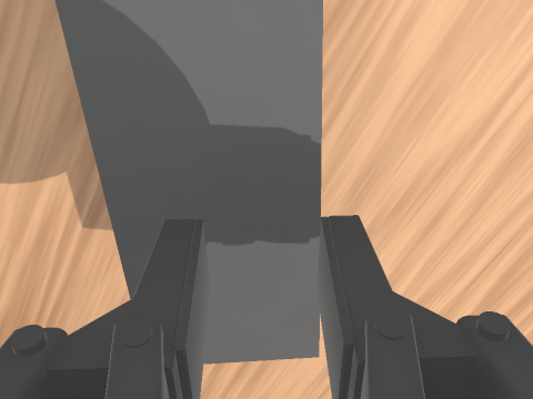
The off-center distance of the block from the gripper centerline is 1.0 cm to the left.
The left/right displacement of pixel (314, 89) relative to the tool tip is 1.1 cm to the right.
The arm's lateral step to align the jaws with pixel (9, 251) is 9.8 cm to the left.
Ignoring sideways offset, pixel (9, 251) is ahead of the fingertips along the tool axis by 7.8 cm.
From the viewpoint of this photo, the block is 11.3 cm away.
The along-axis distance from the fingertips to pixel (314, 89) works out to 1.6 cm.
